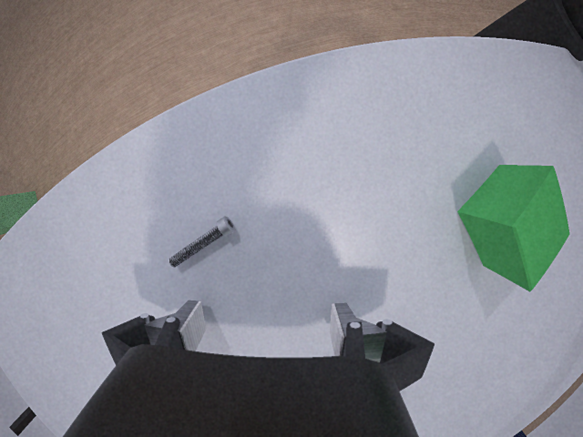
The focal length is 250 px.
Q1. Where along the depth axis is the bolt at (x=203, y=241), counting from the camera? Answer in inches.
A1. 4.6in

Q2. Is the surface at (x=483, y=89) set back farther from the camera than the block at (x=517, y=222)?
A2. yes

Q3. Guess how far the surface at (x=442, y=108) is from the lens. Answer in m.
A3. 0.111m

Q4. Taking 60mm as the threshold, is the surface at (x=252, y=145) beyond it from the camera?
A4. yes

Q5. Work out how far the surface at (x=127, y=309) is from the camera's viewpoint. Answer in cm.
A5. 13.4cm

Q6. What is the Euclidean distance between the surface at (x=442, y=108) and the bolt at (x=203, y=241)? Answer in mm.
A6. 147mm

